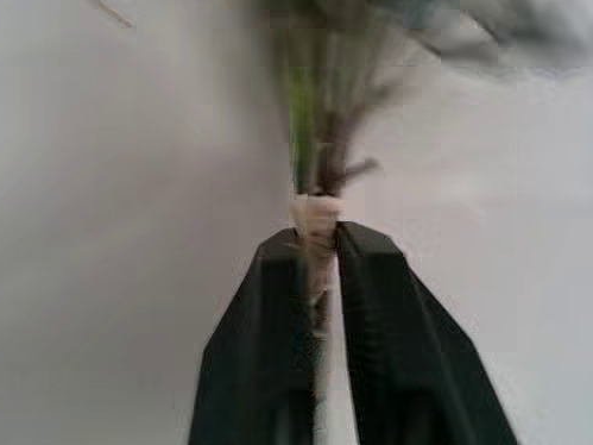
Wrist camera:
(1) depth of the spot at (365, 254)
(in cm)
Solution: 7.9
(2) depth of the spot at (117, 10)
(in cm)
Solution: 15.9
(3) depth of the spot at (376, 284)
(in cm)
Solution: 7.3
(4) depth of the spot at (334, 270)
(in cm)
Solution: 10.2
